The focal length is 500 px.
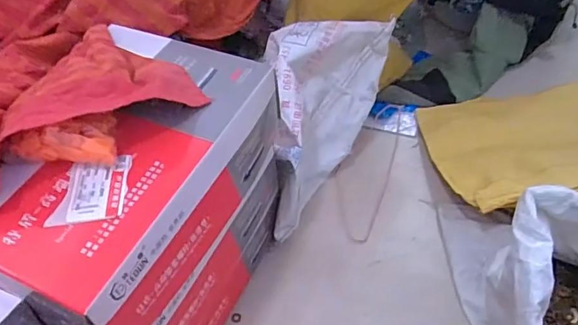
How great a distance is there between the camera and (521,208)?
0.60 metres

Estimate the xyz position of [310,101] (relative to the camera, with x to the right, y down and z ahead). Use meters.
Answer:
(0.040, -0.116, 0.938)

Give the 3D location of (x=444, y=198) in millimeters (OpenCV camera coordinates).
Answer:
(301, 69, 959)

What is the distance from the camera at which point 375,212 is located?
96.1 centimetres

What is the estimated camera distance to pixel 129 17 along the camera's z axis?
0.79 m

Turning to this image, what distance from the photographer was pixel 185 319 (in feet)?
2.21

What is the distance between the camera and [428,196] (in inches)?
38.19

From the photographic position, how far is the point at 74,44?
28.86 inches

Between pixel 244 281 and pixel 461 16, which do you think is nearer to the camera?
pixel 244 281

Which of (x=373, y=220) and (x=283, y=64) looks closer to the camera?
(x=283, y=64)

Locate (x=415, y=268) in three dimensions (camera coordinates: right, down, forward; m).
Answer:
(0.224, 0.187, 0.874)

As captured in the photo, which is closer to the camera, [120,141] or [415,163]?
[120,141]

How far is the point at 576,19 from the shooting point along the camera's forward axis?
3.858 ft

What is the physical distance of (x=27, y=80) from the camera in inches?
26.84

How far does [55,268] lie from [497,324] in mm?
661

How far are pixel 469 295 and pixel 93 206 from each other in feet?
2.04

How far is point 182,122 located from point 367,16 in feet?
1.46

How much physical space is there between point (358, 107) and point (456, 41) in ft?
1.14

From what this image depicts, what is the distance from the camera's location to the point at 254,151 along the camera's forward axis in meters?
0.68

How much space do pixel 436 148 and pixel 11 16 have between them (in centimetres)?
80.2

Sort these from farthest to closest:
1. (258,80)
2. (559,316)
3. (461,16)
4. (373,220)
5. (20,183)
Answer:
(461,16) > (373,220) > (559,316) > (258,80) > (20,183)

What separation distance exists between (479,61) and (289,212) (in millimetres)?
565

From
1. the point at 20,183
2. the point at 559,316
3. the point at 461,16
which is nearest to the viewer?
the point at 20,183
